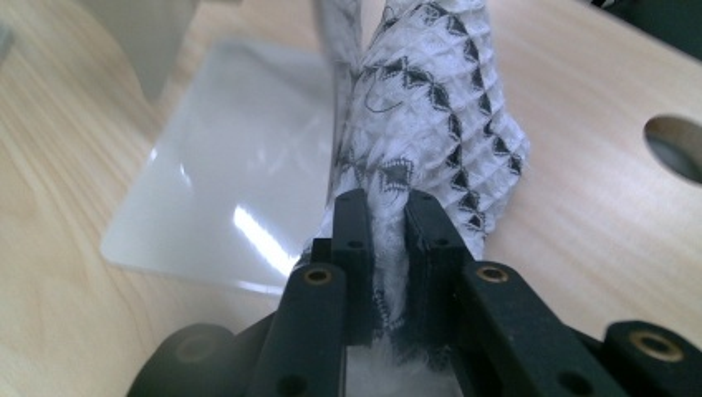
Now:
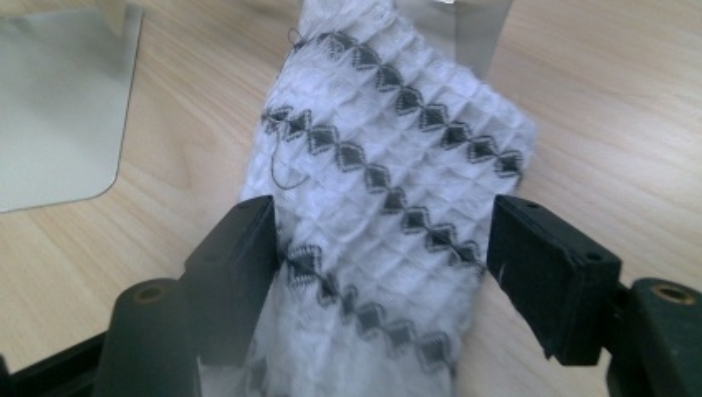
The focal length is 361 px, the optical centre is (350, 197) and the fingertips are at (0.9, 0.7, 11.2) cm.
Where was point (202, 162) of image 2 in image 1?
[10, 238]
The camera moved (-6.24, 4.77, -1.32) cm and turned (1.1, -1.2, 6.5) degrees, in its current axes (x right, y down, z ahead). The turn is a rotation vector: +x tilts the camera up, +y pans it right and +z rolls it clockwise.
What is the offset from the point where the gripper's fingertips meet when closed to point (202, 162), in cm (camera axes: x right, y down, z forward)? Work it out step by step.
Match in image 1: (10, 238)
Lens distortion: small
Corrected for the turn = (10, 238) rotated by (-1.1, 1.2, -6.5) degrees = (30, 281)
Shift in x = 30 − 202 = -172 px
Pixels from centre = 30 − 350 = -320 px
Depth = (focal length × move right − pixels from centre × move ahead) / shift = (361 × (-6.24) − (-320) × (-1.32)) / (-172) = (-2252.64 − 422.4) / (-172) = -2675.04 / (-172) = 15.6 cm
Right of the camera = (x − centre x) × depth / focal length = (202 − 350) × 15.6 / 361 = -6.4 cm
Down from the camera = (y − centre y) × depth / focal length = (162 − 197) × 15.6 / 361 = -1.5 cm
Offset = (right, down, depth) − fingertips = (-6.4, -1.5, 15.6) − (0.9, 0.7, 11.2) = (-7.3, -2.2, 4.4) cm
Is that point where the fingertips would close? no
